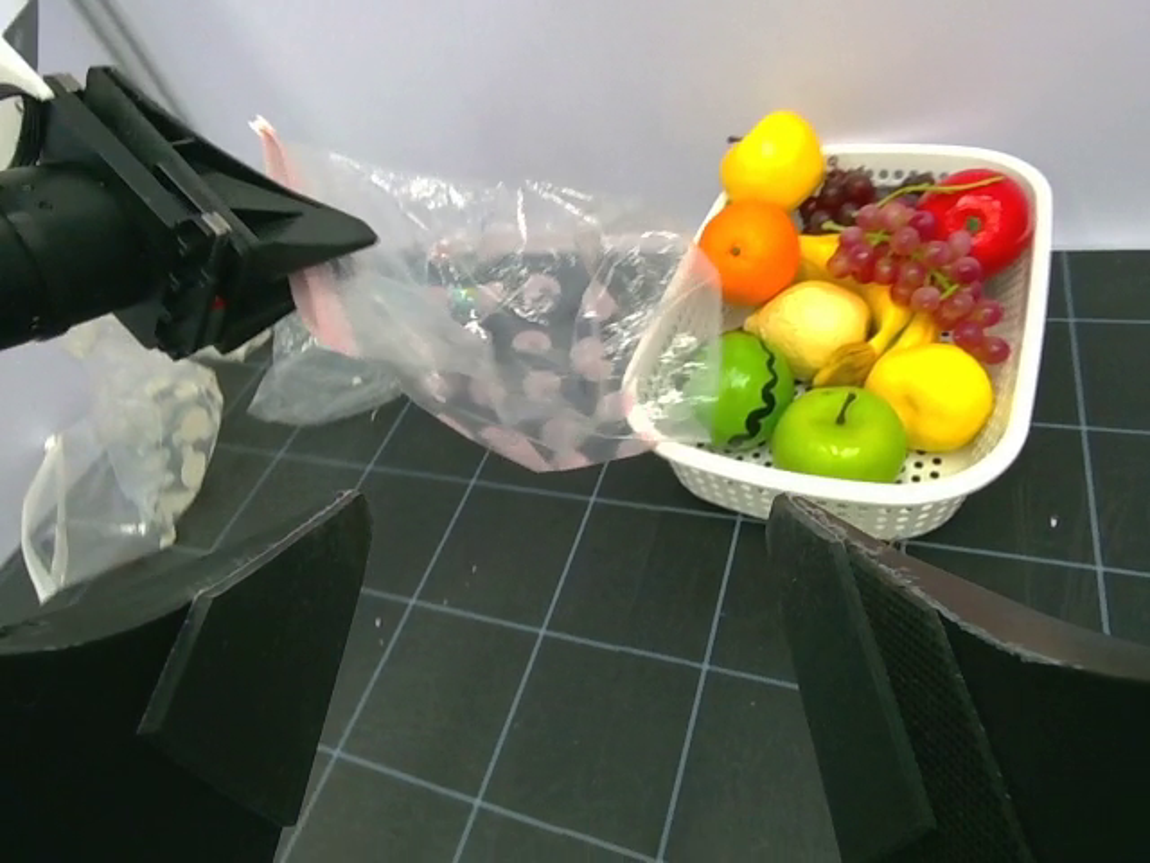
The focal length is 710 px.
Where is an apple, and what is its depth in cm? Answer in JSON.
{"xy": [840, 432], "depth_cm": 41.9}
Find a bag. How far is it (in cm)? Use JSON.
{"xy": [114, 486], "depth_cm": 63.9}
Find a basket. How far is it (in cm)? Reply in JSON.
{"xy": [741, 480], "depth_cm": 40.2}
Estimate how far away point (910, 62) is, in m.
0.527
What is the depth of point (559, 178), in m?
0.704
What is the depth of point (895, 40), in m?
0.519
